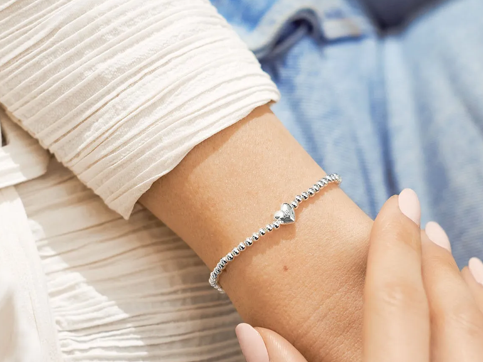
I'd like the distance from the camera to the silver beaded bracelet located at x=278, y=221. Use centimetres. Just the number.
Answer: 25.2
